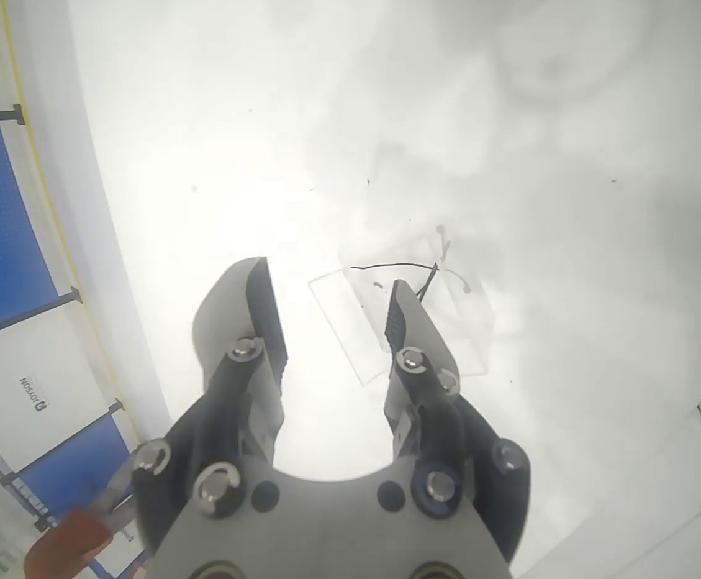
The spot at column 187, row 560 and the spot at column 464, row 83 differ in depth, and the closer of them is the spot at column 187, row 560.
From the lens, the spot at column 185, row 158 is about 27.3 cm away.
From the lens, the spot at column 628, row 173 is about 14.6 cm away.
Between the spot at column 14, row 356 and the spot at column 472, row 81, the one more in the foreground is the spot at column 472, row 81.
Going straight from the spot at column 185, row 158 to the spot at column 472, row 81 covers 25.2 cm.
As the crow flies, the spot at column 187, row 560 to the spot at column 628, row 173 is 22.1 cm.
